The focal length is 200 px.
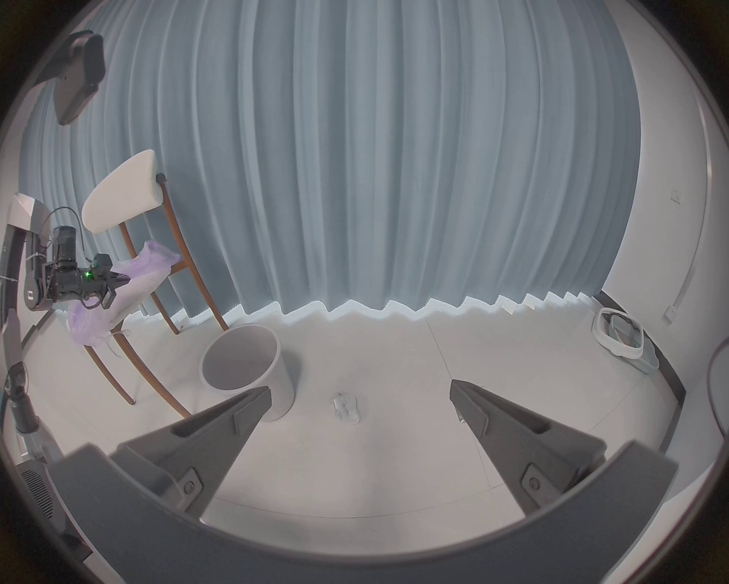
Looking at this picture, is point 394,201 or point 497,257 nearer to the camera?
point 394,201

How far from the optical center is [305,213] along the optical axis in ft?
2.317

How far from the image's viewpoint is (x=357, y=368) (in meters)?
0.678

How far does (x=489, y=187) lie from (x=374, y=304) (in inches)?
26.38

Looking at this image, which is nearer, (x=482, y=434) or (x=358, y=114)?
(x=482, y=434)

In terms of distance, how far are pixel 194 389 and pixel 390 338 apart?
2.667 feet

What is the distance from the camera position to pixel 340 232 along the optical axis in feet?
2.385

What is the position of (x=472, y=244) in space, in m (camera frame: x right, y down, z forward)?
(0.448, -0.202, 0.731)

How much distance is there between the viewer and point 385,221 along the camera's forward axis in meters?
0.659

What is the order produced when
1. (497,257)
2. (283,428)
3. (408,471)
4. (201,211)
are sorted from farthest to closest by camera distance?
1. (497,257)
2. (201,211)
3. (283,428)
4. (408,471)

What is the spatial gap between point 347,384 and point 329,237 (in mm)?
523

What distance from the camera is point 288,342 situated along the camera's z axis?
78.3 centimetres

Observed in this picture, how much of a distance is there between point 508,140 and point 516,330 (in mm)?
800

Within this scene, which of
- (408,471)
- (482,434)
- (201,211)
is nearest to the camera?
(482,434)

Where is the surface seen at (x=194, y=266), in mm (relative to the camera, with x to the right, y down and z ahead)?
(-632, -100, 586)

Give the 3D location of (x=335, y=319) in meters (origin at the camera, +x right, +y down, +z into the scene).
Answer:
(-0.129, 0.118, 0.898)

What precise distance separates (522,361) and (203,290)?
4.310 feet

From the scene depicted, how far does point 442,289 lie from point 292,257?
684 millimetres

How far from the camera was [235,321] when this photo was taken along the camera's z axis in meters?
0.875

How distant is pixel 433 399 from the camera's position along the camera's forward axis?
56.6 cm

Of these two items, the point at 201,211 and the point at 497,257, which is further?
the point at 497,257

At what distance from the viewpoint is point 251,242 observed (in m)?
0.743

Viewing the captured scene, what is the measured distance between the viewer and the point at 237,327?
0.515 m
